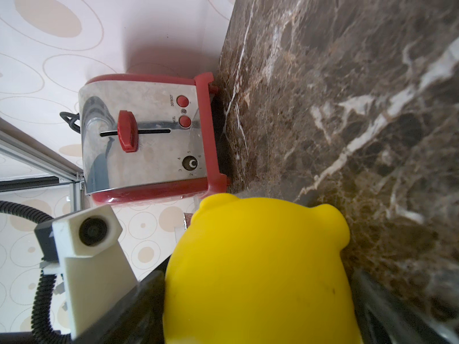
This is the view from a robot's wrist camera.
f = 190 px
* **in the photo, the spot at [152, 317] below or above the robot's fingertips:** below
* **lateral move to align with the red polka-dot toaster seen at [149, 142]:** 5.7 inches to the left
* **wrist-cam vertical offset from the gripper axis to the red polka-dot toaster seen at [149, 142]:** 0.2 inches up
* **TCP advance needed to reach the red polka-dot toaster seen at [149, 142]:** 7.0 inches
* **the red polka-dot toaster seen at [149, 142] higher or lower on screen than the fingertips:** higher
